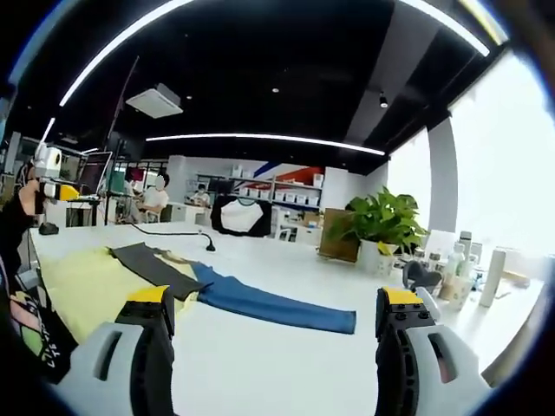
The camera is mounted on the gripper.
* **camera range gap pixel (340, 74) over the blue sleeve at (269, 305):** 158.8 cm
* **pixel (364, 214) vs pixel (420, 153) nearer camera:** Pixel (364, 214)
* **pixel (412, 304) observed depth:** 6.8 cm
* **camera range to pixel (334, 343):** 21.8 cm
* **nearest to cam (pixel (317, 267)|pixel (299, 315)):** Pixel (299, 315)
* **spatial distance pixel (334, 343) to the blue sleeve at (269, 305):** 15.3 cm
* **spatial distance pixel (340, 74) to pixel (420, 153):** 198.9 cm
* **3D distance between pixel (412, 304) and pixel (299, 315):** 28.3 cm
